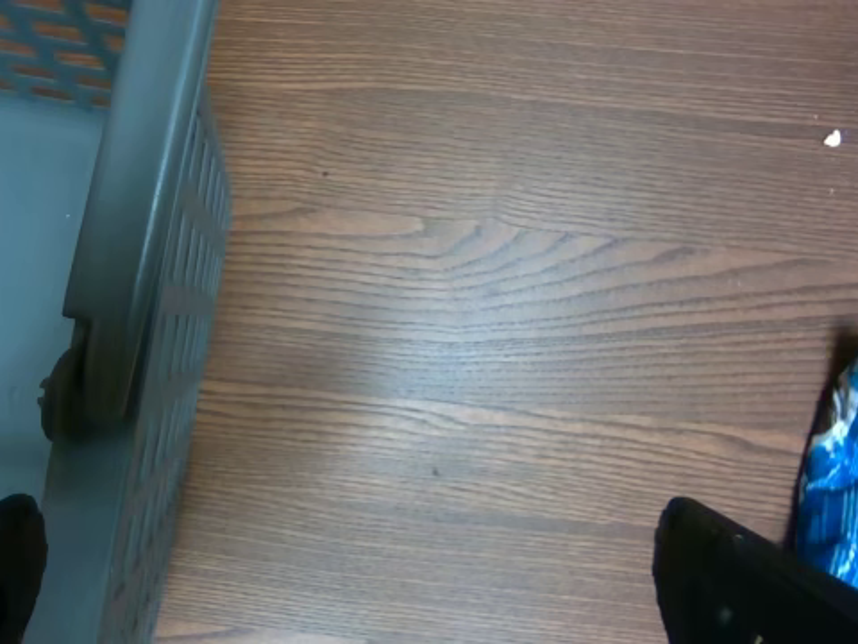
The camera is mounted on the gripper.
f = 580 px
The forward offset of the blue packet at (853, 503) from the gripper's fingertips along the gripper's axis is 21.7 cm.
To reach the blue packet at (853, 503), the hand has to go right.
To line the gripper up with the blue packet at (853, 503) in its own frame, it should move 33.5 cm right and 20.0 cm down.
